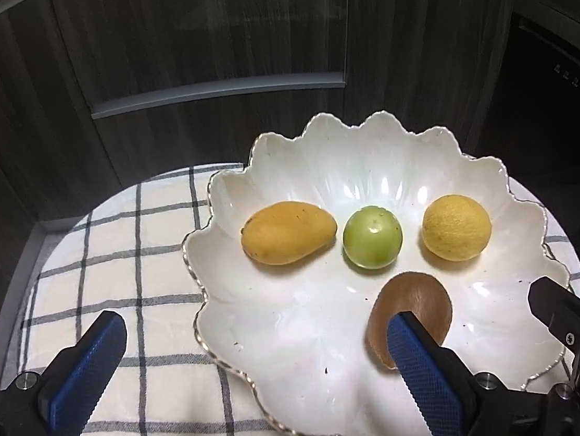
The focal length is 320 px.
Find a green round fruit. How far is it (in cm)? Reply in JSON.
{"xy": [373, 237], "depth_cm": 22.6}
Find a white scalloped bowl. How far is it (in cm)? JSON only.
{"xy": [313, 370], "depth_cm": 20.0}
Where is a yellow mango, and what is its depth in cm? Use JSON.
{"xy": [288, 231], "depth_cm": 23.4}
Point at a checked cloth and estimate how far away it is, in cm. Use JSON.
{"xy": [136, 317], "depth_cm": 24.5}
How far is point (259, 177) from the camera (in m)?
0.270
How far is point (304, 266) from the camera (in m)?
0.258
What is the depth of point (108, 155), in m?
0.754
